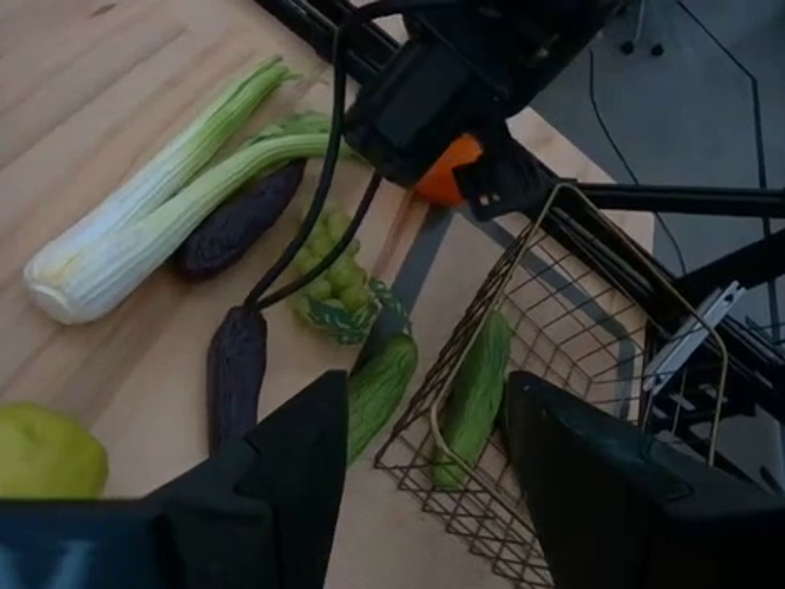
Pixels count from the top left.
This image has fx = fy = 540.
Input: Is the dark purple eggplant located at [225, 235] over 20 millimetres wide? (Y/N)
Output: Y
Input: Which way must the dark purple eggplant move to reach the cucumber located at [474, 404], left or right?
Output: right
Input: Ignoring horizontal offset, is the cucumber down or up from the dark purple eggplant in the frame?
Output: down
